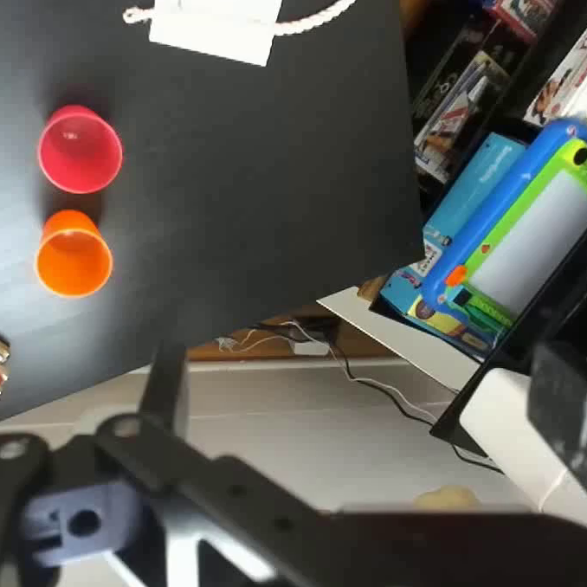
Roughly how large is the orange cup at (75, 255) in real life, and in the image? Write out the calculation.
Physical span ≈ 9.1 cm
Edge pixels: (64, 296), (86, 215)
Span in the image = √((86 − 64)² + (296 − 215)²) = 84 px
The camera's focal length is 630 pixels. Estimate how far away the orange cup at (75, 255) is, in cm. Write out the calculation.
Depth = focal length × physical span / span in the image = 630 × 9.1 / 84 = 68.2 cm
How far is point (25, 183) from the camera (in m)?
0.683
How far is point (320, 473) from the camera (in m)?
1.245
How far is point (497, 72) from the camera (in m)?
1.068
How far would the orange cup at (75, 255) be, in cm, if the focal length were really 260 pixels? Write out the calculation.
Depth = focal length × physical span / span in the image = 260 × 9.1 / 84 = 28.2 cm
